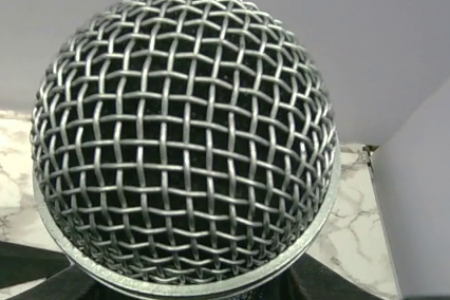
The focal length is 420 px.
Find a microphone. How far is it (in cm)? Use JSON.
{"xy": [184, 141], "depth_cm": 6.8}
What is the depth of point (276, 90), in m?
0.073
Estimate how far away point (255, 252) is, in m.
0.073
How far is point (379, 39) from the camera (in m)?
0.484
